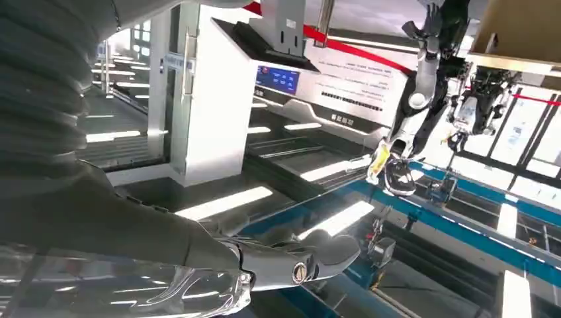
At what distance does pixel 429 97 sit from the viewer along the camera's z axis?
1.488 m

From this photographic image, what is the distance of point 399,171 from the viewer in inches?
75.28

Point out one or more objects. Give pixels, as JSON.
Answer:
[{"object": "white kiosk", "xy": [219, 99]}]

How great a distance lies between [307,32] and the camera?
1.566m

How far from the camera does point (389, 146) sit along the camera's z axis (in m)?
1.706

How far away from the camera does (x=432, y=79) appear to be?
147.4 centimetres

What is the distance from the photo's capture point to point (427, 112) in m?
1.551
